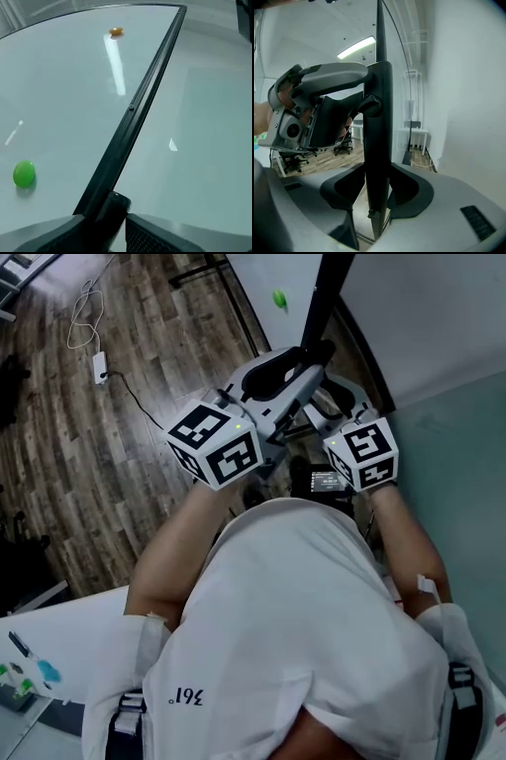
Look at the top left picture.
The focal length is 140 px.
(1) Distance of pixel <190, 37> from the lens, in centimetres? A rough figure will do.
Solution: Roughly 161 centimetres
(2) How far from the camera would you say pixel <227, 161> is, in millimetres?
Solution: Roughly 705 millimetres
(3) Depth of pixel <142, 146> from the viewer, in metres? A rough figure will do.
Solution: Roughly 0.82 metres
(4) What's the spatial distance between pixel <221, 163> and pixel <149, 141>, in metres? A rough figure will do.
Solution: Roughly 0.42 metres
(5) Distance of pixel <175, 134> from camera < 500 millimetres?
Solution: No
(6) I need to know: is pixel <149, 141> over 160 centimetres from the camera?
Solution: No
